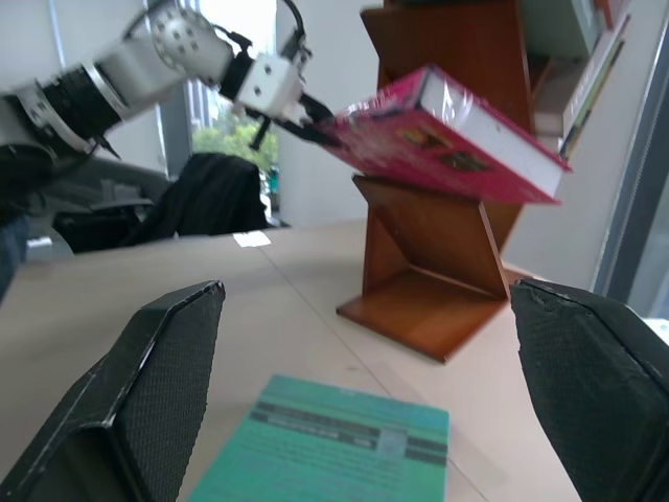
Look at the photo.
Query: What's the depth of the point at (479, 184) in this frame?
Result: 13.5 inches
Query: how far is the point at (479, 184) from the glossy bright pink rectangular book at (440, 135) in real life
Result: 3.3 inches
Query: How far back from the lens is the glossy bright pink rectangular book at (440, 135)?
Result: 11.0 inches
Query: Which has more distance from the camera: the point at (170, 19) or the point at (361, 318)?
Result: the point at (361, 318)
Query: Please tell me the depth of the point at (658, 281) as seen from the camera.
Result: 25.0 inches
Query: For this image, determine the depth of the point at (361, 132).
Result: 13.5 inches
